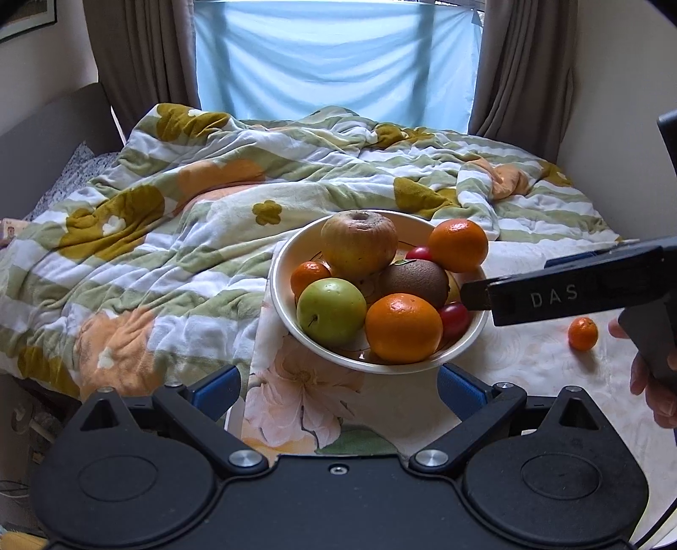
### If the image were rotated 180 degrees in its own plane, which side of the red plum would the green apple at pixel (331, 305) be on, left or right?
right

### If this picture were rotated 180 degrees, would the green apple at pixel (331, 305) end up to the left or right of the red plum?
right

